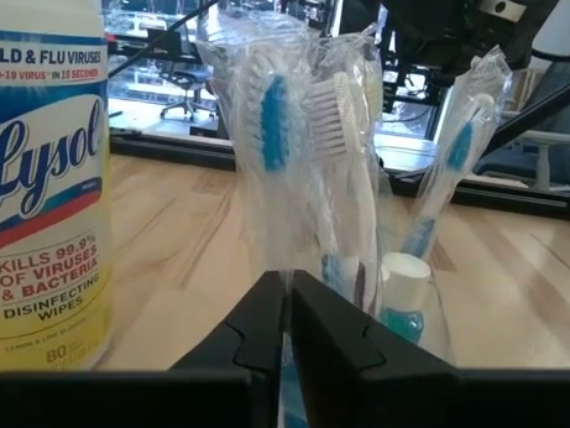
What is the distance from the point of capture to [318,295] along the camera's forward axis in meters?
0.089

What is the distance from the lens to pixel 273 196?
0.120m

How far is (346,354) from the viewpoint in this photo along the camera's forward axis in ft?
0.209

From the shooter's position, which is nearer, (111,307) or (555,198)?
(111,307)

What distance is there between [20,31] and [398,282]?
0.613ft

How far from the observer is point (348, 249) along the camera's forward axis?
0.424ft

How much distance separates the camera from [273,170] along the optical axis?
117 millimetres

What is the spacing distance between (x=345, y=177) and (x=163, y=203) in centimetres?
38.2

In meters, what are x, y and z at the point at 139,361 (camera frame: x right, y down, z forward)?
(-0.090, 0.091, 0.239)

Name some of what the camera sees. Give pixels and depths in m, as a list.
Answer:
- brush heads [273, 114]: 0.113 m

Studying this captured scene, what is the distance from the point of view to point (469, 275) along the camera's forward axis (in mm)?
406

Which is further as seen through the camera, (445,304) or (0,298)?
(445,304)

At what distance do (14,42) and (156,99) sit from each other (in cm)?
435.8

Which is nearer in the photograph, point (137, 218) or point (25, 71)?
point (25, 71)

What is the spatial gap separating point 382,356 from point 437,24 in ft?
0.872

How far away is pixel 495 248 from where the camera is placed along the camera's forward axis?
47.7cm

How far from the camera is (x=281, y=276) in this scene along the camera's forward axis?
4.01 inches

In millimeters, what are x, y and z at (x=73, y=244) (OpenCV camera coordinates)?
(-102, 15, 184)
